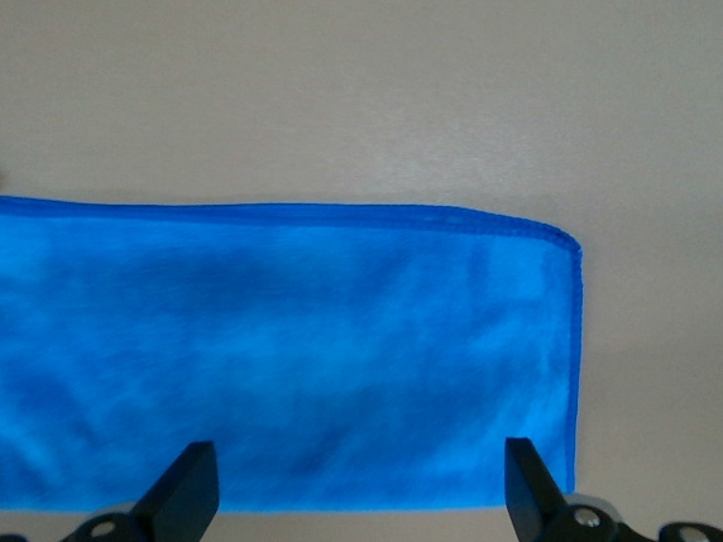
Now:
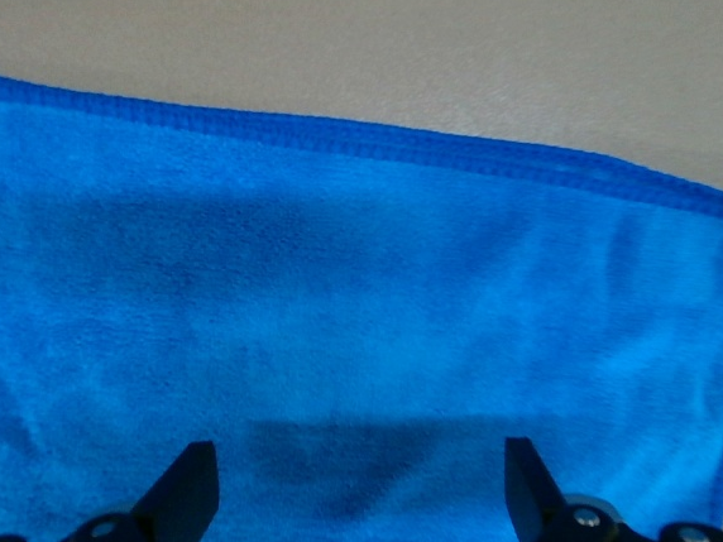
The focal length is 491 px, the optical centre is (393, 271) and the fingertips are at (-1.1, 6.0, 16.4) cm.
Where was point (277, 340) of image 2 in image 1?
[253, 352]
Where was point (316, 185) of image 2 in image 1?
[268, 247]
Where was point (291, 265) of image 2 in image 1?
[257, 301]
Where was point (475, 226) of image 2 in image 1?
[375, 262]
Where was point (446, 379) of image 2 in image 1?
[369, 367]
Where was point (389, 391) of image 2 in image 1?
[332, 379]
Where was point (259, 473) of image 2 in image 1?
[249, 444]
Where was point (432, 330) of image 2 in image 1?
[356, 334]
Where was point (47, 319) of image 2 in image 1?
[100, 353]
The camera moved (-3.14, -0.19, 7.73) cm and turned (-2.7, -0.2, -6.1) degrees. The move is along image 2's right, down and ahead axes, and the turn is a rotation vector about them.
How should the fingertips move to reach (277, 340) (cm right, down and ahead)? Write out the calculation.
Match in image 1: (253, 352)
Lens distortion: small
Corrected for the turn = (253, 352) rotated by (2.7, 0.2, 6.1) degrees = (249, 313)
Parallax in x = 249 - 277 = -28 px
Pixels from centre = 249 - 393 = -144 px
Depth = (focal length · move right - pixels from centre · move ahead) / parallax = (491 · (-3.14) - (-144) · 7.73) / (-28) = (-1541.74 - (-1113.12)) / (-28) = -428.62 / (-28) = 15.3 cm
Right of the camera = (x - centre x) · depth / focal length = (277 - 393) · 15.3 / 491 = -3.6 cm
Down from the camera = (y - centre y) · depth / focal length = (340 - 271) · 15.3 / 491 = 2.2 cm
From the fingertips = (right, down, depth) - fingertips = (-3.6, 2.2, 15.3) - (-1.1, 6.0, 16.4) = (-2.5, -3.8, -1.1) cm
Would the fingertips close on that exact spot? no
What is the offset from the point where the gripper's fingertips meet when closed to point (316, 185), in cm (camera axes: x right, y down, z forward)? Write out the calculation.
Match in image 1: (268, 247)
Lens distortion: small
Corrected for the turn = (268, 247) rotated by (2.7, 0.2, 6.1) degrees = (274, 211)
Parallax in x = 274 - 316 = -42 px
Pixels from centre = 274 - 393 = -119 px
Depth = (focal length · move right - pixels from centre · move ahead) / parallax = (491 · (-3.14) - (-119) · 7.73) / (-42) = (-1541.74 - (-919.87)) / (-42) = -621.87 / (-42) = 14.8 cm
Right of the camera = (x - centre x) · depth / focal length = (316 - 393) · 14.8 / 491 = -2.3 cm
Down from the camera = (y - centre y) · depth / focal length = (185 - 271) · 14.8 / 491 = -2.6 cm
From the fingertips = (right, down, depth) - fingertips = (-2.3, -2.6, 14.8) - (-1.1, 6.0, 16.4) = (-1.2, -8.6, -1.6) cm
Would the fingertips close on that exact spot? no
